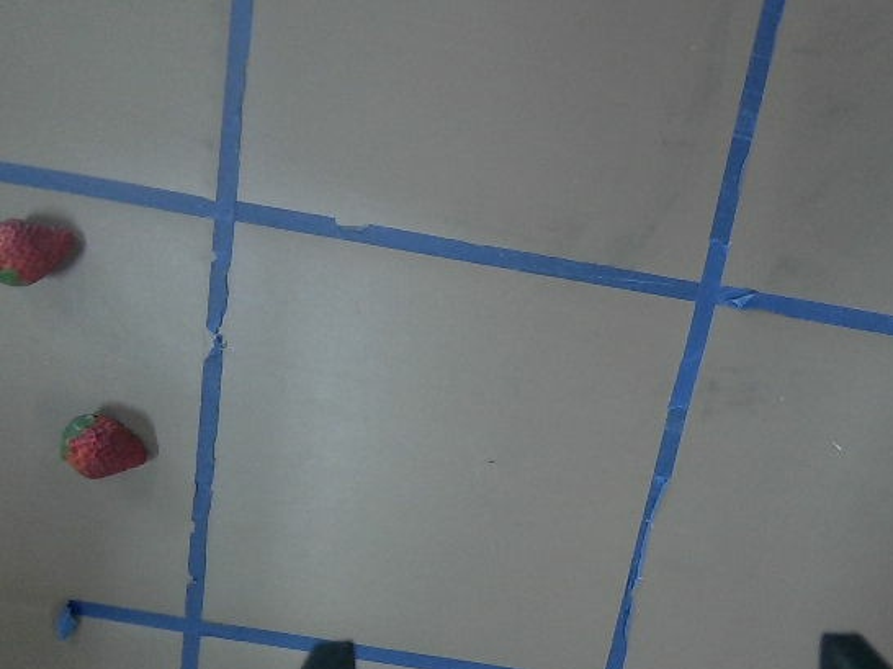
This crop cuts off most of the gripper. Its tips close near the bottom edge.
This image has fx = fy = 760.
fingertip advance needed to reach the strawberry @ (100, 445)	8 inches.
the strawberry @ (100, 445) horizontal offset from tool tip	9 inches left.
